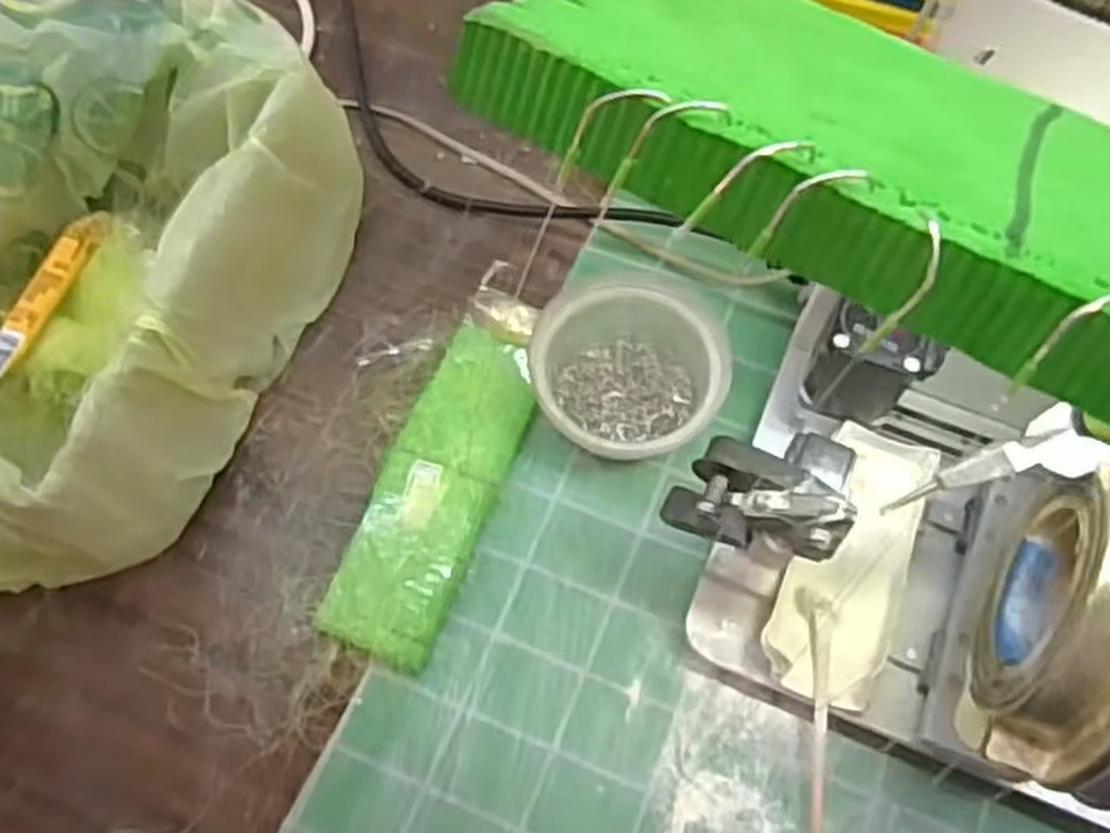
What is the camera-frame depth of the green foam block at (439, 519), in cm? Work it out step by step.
Opposite edges: (503, 336), (362, 655)
True span across the view ~ 17.7 cm
Apparent span = sqrt((503 - 362)**2 + (655 - 336)**2) = 349 px
Focal length ~ 970 px
Depth = focal length * true span / apparent span = 970 * 17.7 / 349 = 49.2 cm
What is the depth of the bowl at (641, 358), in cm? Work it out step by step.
Opposite edges: (527, 369), (732, 369)
True span across the view ~ 10.7 cm
Apparent span = 732 - 527 = 205 px
Depth = focal length * true span / apparent span = 970 * 10.7 / 205 = 50.6 cm
